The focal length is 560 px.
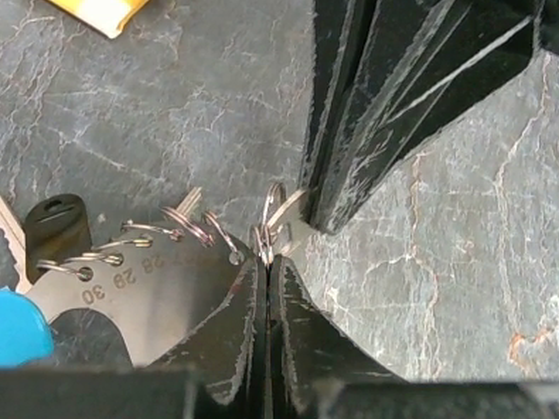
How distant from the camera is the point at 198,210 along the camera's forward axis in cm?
22.3

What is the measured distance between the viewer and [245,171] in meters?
0.235

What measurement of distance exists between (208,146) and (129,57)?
0.052m

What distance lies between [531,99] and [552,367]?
140mm

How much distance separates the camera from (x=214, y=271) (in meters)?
0.160

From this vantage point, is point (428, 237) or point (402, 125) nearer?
point (402, 125)

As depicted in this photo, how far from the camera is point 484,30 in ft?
0.463

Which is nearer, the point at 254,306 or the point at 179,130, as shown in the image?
the point at 254,306

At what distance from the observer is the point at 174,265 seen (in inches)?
6.30

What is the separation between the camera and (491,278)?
25.2 cm

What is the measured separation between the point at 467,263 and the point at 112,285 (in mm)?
162

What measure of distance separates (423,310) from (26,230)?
160 millimetres

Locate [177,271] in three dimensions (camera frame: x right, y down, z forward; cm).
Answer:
(-2.9, 1.8, 16.0)

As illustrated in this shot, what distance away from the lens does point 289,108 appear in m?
0.252

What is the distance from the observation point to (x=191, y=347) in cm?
8.9

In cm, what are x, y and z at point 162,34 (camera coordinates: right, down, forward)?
(-5.2, -7.8, 24.6)

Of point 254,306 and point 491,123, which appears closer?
point 254,306

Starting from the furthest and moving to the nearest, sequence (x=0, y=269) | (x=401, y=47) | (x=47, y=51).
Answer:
(x=47, y=51)
(x=0, y=269)
(x=401, y=47)

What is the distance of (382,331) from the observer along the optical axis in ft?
0.749

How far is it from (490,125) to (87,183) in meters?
0.198

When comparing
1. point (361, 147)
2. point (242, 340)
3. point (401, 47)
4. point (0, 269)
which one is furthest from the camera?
point (0, 269)

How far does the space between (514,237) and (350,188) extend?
14.4cm

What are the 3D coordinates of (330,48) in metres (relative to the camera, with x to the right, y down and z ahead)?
(0.013, -0.040, 0.136)
